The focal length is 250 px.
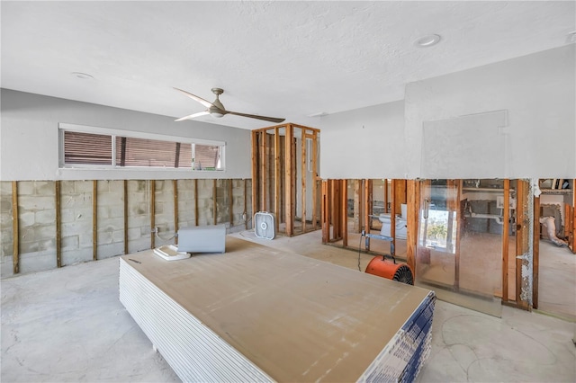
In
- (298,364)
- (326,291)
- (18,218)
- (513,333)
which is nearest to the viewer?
(298,364)

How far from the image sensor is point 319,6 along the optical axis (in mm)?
1787

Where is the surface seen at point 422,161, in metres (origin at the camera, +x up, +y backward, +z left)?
(0.39, -3.18, -1.73)

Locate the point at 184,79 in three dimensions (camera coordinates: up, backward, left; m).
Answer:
(1.40, -3.09, 1.30)

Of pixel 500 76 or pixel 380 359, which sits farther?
pixel 500 76

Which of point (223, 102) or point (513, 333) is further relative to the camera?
point (223, 102)

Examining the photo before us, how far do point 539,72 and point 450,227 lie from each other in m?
1.81

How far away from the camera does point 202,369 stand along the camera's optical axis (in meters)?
1.42

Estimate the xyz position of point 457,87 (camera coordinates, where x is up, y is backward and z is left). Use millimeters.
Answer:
(1224, -2910, -1998)

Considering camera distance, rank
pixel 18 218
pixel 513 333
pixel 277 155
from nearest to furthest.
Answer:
pixel 513 333
pixel 18 218
pixel 277 155

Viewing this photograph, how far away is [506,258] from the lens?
2.74 m

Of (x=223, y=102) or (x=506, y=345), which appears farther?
(x=223, y=102)

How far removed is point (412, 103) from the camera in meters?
3.22

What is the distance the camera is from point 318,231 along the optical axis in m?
6.33

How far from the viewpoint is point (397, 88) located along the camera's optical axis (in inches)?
134

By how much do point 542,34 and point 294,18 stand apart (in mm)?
2144

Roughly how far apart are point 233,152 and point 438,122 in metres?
4.49

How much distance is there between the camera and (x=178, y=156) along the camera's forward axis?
5297 millimetres

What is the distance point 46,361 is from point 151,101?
3481 mm

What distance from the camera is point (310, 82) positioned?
318 cm

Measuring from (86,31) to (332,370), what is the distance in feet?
9.91

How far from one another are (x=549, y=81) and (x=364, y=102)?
2.13 meters

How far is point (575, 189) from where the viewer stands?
254cm
